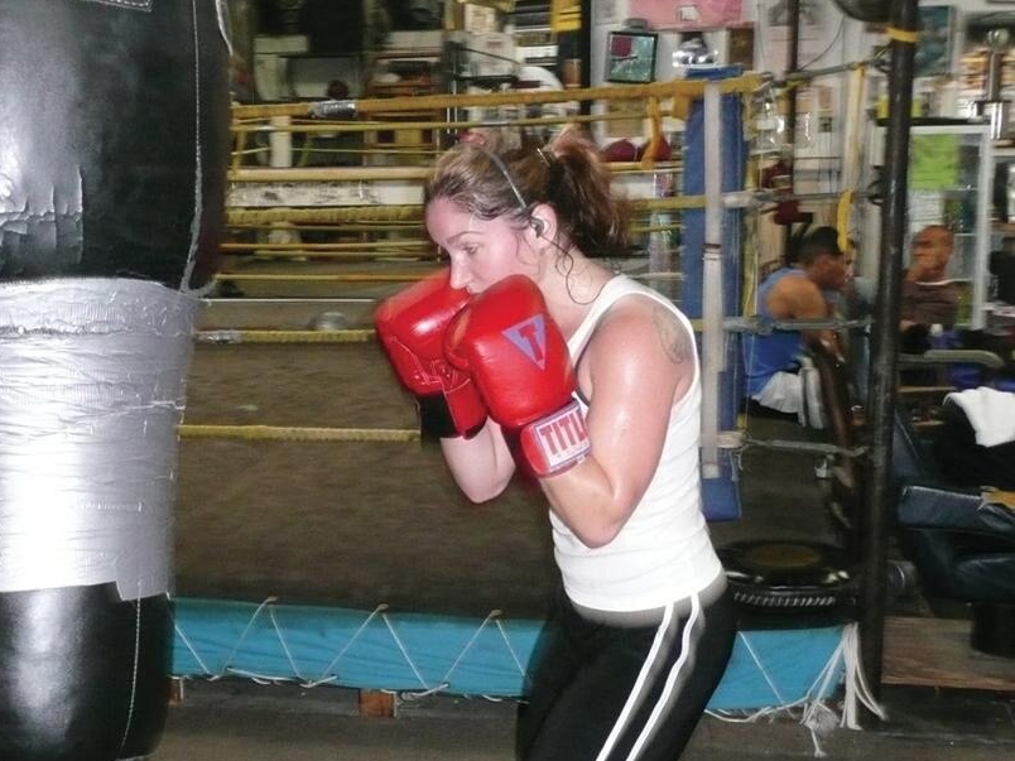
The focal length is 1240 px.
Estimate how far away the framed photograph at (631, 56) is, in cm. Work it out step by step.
Edges: (631, 29), (631, 84)
Actual span ≈ 27.4 cm
Span in the image = 84 - 29 = 55 px
Distance from the camera = focal length · actual span / span in the image = 1240 · 27.4 / 55 = 617.7 cm
